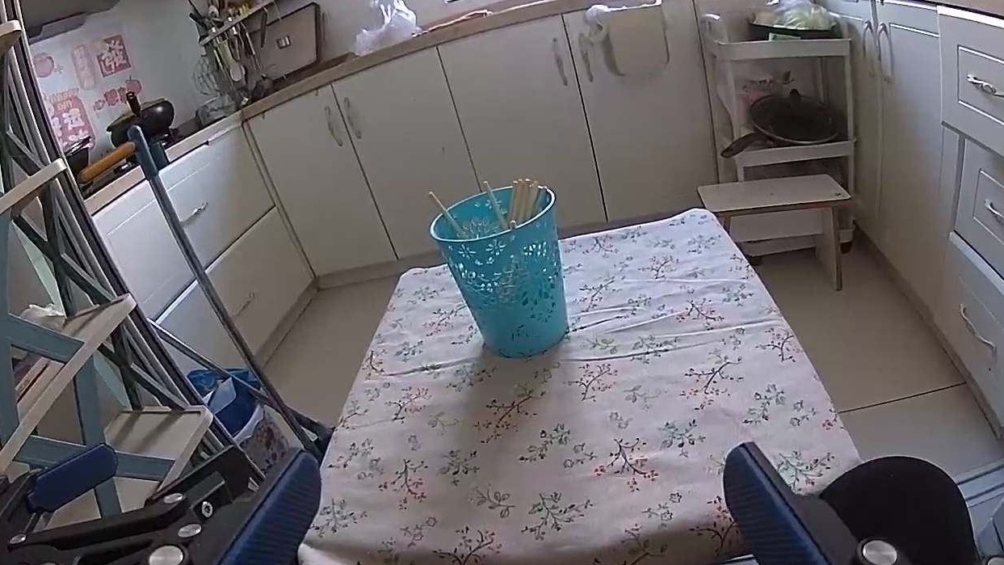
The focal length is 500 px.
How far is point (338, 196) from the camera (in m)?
1.63
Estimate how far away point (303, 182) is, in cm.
160.5
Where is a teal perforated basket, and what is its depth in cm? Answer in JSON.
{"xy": [506, 278], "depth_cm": 50.0}
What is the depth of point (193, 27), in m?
1.60
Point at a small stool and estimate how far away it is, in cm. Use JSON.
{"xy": [773, 193], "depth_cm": 110.0}
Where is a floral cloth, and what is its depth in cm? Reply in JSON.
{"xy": [583, 412], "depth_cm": 47.1}
